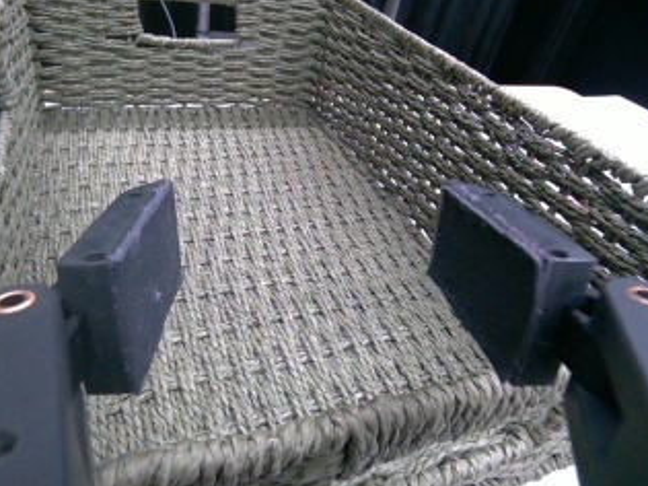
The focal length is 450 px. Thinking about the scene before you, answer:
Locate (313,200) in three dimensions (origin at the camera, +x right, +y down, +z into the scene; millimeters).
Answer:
(-8, -32, 338)

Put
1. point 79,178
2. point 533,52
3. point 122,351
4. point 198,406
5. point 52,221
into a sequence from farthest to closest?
1. point 533,52
2. point 79,178
3. point 52,221
4. point 198,406
5. point 122,351

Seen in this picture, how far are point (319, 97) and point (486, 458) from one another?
365mm

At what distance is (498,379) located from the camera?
0.342 ft

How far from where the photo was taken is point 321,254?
295mm

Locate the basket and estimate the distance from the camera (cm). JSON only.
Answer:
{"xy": [465, 120], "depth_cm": 27.4}

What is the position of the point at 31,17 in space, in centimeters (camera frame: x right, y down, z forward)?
(-21.8, -16.9, 31.3)

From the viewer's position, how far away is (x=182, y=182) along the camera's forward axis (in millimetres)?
323

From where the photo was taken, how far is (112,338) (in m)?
0.074

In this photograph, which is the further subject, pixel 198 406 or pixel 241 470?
pixel 198 406

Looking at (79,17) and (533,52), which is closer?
(79,17)

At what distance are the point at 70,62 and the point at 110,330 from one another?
0.356 meters

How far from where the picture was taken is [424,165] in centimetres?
31.3

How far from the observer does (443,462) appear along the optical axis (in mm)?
142

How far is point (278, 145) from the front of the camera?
39.3 cm

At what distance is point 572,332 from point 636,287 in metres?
0.012

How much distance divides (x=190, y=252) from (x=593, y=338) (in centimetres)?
23.1

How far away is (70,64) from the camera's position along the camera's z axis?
0.344m
